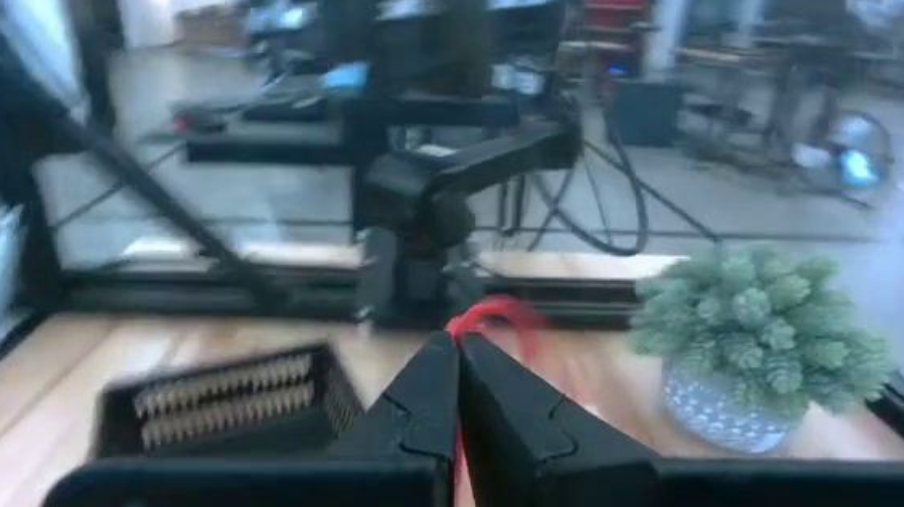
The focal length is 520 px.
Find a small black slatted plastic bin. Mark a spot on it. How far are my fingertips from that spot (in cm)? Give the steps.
Where the fingertips would meet: at (458, 351), depth ~ 10.9 cm
Small black slatted plastic bin: at (270, 405), depth ~ 38.2 cm
Forward = object depth - fingertip depth = 38.2 - 10.9 = 27.3 cm
Right of the fingertips ~ -11.1 cm
Down from the fingertips ~ 8.6 cm
Straight-line distance = sqrt(forward**2 + right**2 + down**2) = sqrt(27.3**2 + (-11.1)**2 + 8.6**2) = 30.7 cm
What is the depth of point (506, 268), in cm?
60.6
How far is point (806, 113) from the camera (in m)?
3.468
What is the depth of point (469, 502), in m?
0.330
